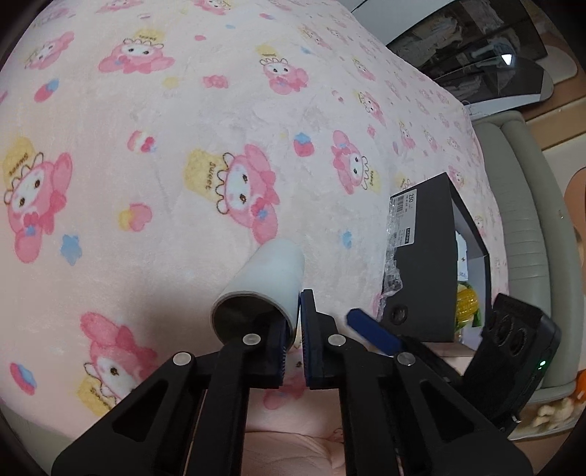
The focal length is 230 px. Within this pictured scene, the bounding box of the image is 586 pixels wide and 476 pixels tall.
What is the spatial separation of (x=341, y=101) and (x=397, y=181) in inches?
6.67

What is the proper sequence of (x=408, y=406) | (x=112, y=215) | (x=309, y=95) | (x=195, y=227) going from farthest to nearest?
(x=309, y=95) → (x=195, y=227) → (x=112, y=215) → (x=408, y=406)

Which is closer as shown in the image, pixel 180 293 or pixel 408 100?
pixel 180 293

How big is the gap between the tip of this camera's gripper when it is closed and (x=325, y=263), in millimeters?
101

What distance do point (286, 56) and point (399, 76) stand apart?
665 millimetres

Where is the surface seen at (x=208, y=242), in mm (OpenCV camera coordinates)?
(-65, 3, 168)

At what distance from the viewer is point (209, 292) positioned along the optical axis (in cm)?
15.9

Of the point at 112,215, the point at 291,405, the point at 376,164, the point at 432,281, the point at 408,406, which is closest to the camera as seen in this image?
the point at 408,406

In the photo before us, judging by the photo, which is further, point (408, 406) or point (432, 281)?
point (432, 281)

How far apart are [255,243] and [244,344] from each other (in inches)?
4.76

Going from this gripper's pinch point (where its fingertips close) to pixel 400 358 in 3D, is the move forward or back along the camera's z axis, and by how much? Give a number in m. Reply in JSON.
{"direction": "back", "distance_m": 0.067}

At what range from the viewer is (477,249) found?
0.377 meters

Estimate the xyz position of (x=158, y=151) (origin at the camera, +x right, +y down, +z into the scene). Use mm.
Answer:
(-109, -71, 151)

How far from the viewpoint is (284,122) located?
236 mm

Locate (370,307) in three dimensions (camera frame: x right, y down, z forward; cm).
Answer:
(9.5, 8.2, 25.1)

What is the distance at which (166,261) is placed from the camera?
0.473 ft

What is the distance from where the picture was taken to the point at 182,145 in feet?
0.538

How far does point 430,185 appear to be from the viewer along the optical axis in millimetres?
287

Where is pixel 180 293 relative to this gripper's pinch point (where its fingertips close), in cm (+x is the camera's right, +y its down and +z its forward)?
(-8.0, 0.5, 1.5)

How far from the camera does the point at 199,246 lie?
0.531 ft

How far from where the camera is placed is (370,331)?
16.5 cm

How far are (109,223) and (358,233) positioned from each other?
249 millimetres

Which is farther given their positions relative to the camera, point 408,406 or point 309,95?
point 309,95

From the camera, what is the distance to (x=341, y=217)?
0.816 feet

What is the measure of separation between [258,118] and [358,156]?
153mm

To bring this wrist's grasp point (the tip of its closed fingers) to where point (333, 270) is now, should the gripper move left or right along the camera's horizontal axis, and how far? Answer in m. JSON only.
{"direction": "right", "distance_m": 0.044}

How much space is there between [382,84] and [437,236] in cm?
48.5
